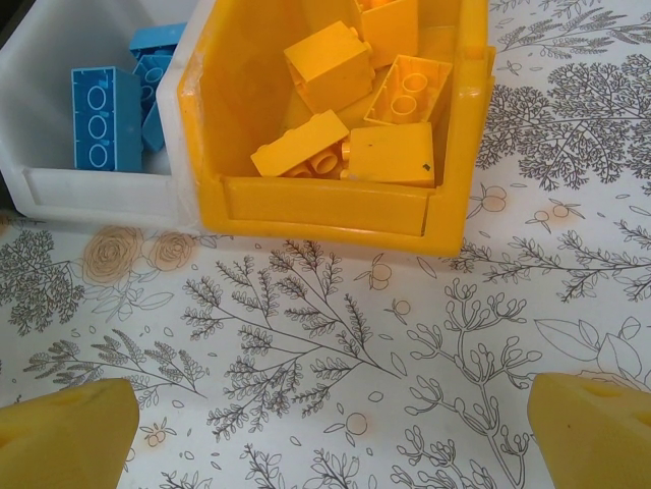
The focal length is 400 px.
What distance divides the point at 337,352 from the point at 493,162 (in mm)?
127

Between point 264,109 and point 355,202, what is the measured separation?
90 mm

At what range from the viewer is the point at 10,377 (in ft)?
0.71

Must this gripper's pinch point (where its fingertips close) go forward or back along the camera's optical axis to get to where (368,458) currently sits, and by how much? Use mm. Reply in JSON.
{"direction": "forward", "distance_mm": 69}

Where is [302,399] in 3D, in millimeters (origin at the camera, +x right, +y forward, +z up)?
(-12, 178, -70)

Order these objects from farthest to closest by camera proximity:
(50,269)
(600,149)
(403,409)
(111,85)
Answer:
(50,269)
(111,85)
(600,149)
(403,409)

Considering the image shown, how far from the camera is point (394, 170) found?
178 mm

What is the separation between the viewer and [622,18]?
0.23m

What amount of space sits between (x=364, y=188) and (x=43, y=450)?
131 millimetres

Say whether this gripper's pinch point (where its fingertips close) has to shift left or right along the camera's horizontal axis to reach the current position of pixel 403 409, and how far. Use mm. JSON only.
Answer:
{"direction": "right", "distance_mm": 31}

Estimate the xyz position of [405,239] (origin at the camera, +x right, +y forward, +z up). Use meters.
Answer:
(0.032, 0.165, 0.002)

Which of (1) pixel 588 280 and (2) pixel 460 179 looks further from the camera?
(1) pixel 588 280

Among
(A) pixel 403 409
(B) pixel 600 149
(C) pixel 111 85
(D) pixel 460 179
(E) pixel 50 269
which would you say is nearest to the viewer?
(D) pixel 460 179

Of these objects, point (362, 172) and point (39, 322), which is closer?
point (362, 172)

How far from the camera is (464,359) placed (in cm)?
17.1

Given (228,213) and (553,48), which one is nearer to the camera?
(228,213)

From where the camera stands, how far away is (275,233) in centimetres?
18.3

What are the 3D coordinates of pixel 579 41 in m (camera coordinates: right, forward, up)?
(0.146, 0.229, 0.118)

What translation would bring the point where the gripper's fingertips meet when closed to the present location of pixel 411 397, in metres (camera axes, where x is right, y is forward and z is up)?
(0.034, 0.076, -0.030)

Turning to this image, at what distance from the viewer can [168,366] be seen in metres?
0.20

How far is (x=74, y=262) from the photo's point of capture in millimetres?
240

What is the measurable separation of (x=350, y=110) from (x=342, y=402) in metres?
0.16

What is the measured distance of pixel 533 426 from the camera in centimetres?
9.4

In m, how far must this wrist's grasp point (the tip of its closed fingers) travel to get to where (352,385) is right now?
0.09

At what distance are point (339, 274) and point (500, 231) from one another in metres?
0.08

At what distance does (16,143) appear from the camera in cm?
20.9

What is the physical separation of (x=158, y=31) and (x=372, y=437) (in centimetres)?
27.6
